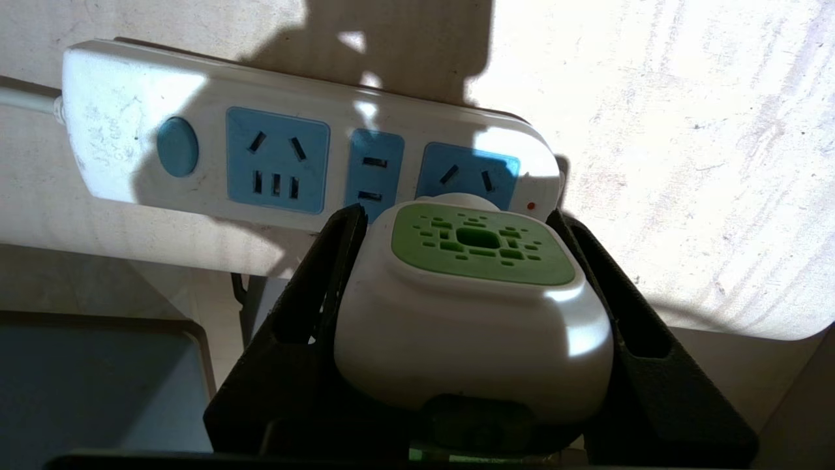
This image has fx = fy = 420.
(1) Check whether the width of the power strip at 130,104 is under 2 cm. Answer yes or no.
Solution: no
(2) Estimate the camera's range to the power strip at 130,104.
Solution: 12.6 cm
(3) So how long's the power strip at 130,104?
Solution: 15.8 cm
